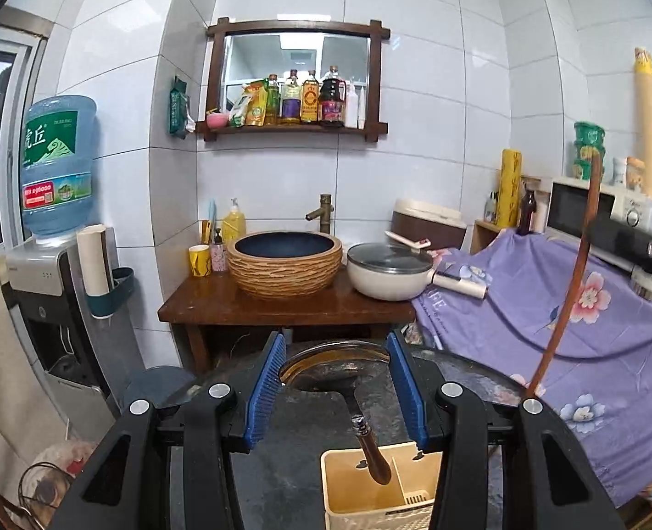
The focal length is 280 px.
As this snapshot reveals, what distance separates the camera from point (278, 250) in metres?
1.049

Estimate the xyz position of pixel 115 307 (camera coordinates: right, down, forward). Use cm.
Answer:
(-57.6, 11.6, 60.4)

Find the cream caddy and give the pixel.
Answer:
[381, 497]

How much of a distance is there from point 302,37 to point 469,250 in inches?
50.07

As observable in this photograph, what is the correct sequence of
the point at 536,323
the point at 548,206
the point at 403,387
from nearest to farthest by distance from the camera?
1. the point at 403,387
2. the point at 536,323
3. the point at 548,206

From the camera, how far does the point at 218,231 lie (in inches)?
42.01

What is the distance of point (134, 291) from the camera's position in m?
0.779

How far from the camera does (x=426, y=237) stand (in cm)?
96.0

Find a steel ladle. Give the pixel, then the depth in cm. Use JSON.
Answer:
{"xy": [338, 366], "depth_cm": 12.6}

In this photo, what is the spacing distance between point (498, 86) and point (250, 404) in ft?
5.224

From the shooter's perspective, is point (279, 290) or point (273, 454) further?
point (279, 290)

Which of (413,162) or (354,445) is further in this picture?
(413,162)

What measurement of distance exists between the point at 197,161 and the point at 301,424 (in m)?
1.060

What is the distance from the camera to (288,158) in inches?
42.45

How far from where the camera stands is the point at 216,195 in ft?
3.594

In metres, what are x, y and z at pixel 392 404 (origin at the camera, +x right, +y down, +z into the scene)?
(0.121, 0.257, 0.464)

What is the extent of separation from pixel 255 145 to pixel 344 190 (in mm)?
414

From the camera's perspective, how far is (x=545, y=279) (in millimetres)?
746

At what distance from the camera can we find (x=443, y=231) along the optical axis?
0.967 metres
